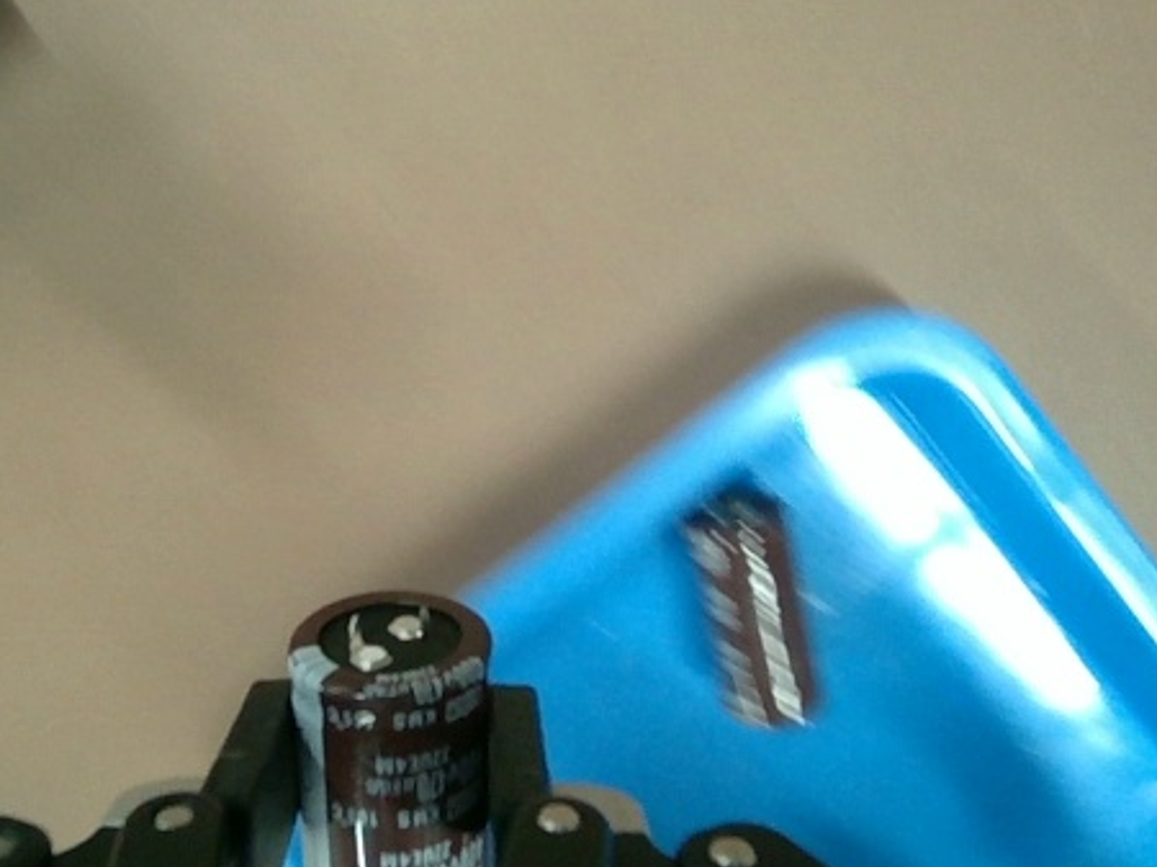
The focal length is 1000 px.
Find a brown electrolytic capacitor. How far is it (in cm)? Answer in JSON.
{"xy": [739, 536], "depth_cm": 26.9}
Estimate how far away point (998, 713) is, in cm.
30.1
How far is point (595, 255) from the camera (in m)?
0.285
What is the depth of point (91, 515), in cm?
31.3
